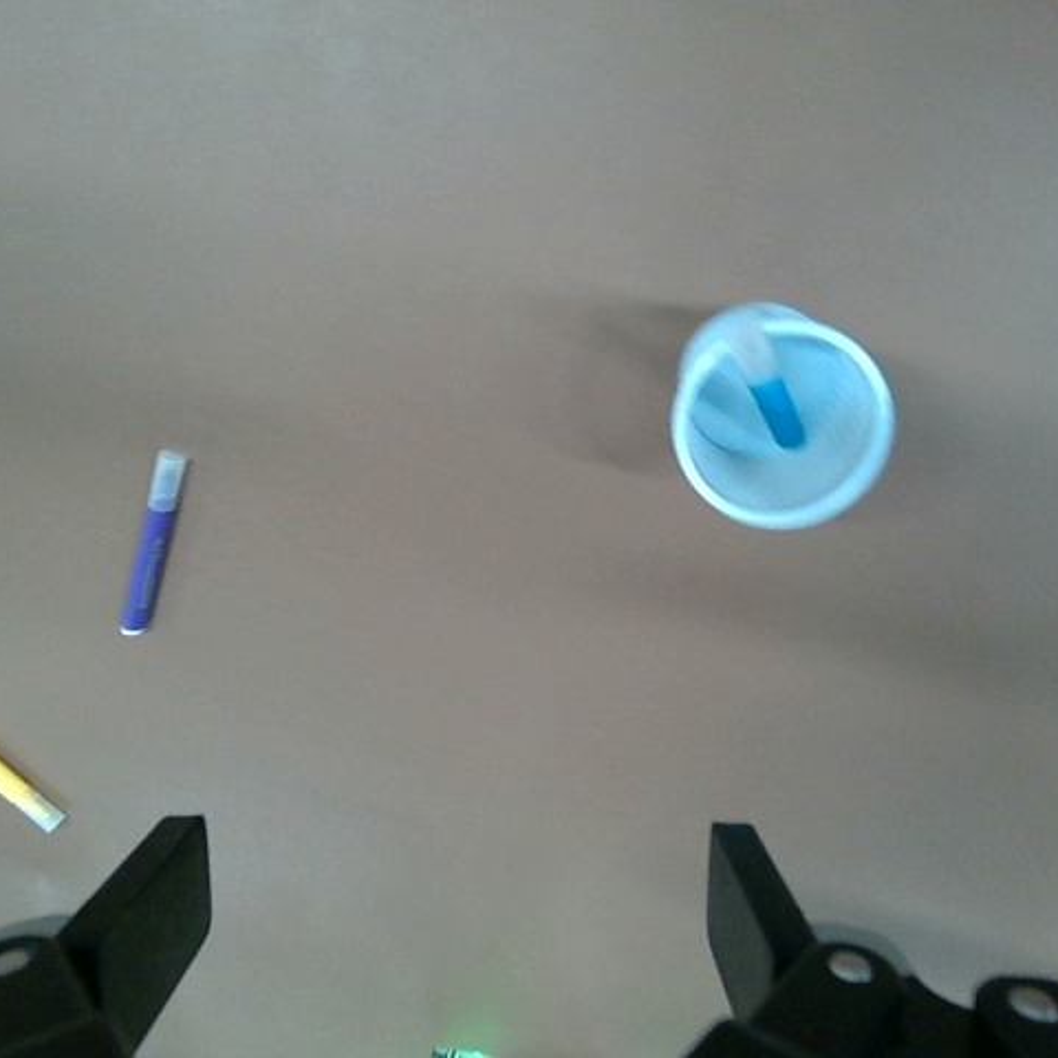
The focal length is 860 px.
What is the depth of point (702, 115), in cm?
41.2
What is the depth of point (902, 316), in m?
0.432
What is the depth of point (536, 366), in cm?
46.7
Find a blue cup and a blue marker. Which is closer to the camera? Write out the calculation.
Blue cup: at (785, 408), depth ~ 39.6 cm
Blue marker: at (157, 523), depth ~ 52.4 cm
Comparison: 39.6 < 52.4
Closer: blue cup
